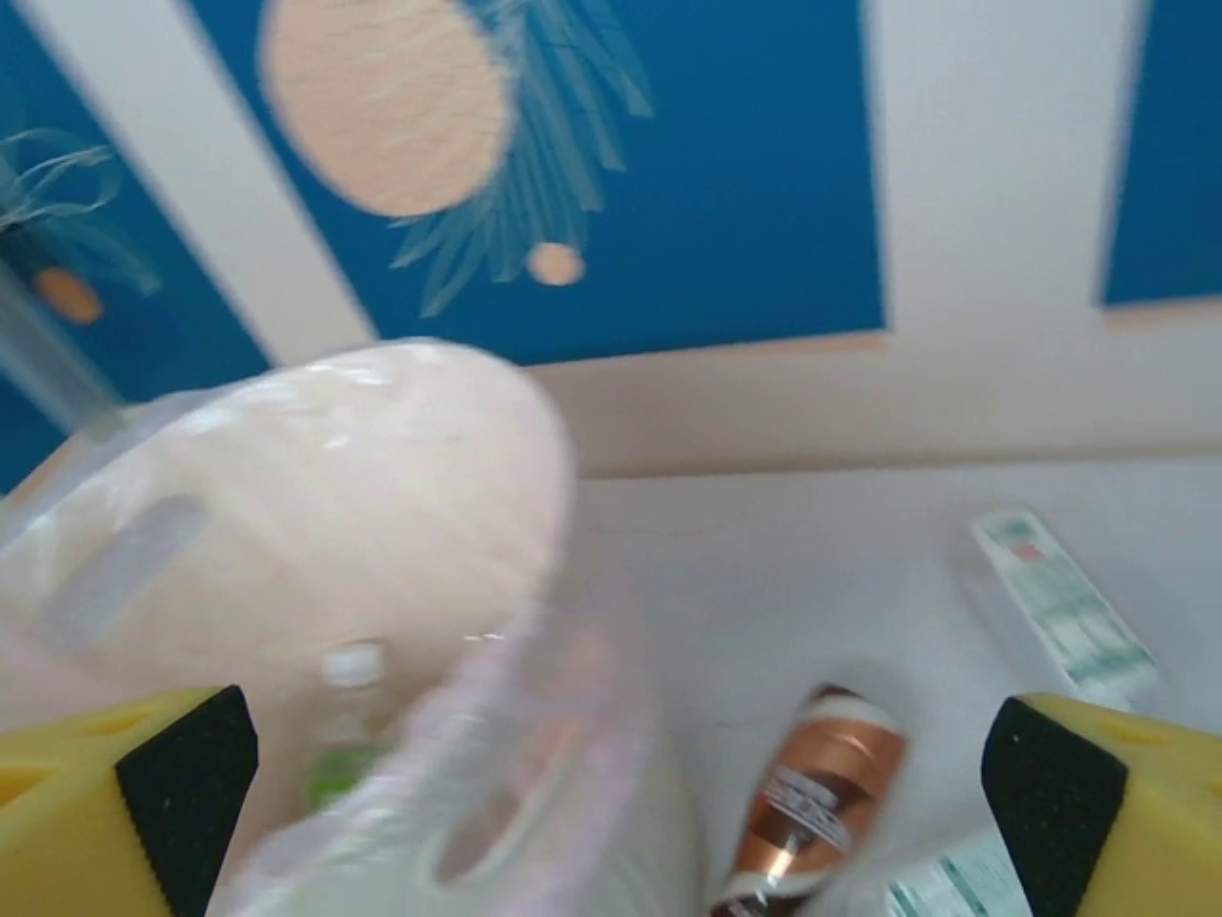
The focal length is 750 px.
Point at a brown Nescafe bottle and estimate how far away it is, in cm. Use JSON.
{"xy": [816, 803], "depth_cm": 37.8}
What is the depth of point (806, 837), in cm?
37.2
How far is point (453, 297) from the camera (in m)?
0.599
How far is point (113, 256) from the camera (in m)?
0.662
